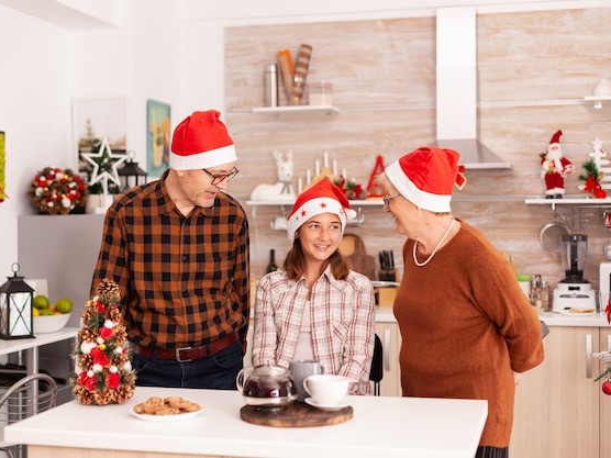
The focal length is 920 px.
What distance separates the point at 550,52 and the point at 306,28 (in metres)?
1.39

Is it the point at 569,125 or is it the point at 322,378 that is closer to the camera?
the point at 322,378

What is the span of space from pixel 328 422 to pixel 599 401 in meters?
2.70

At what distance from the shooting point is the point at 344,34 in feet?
17.4

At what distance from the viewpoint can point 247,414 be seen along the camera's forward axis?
224 centimetres

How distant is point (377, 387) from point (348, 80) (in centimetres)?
249

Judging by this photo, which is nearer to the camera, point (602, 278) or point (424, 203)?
point (424, 203)

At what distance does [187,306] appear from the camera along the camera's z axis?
2900mm

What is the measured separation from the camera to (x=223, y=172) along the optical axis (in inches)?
112

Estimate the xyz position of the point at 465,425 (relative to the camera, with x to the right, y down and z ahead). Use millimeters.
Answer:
(381, 469, 2180)

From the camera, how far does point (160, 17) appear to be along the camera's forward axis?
5.25m

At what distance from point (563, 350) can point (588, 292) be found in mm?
391

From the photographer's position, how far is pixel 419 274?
8.71ft

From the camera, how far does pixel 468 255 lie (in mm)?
2541

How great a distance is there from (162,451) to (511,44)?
3.62 meters

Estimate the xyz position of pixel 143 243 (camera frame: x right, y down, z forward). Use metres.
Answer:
(-0.52, 0.05, 2.94)

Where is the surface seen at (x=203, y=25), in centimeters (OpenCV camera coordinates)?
(-61, -122, 551)

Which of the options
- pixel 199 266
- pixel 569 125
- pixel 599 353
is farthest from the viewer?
pixel 569 125

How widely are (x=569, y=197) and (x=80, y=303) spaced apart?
2.66 meters

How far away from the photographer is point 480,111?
16.7 ft

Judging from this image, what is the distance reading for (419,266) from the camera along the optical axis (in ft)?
8.75

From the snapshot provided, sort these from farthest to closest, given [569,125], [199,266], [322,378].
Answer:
1. [569,125]
2. [199,266]
3. [322,378]

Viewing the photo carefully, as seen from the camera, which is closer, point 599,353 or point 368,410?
point 368,410
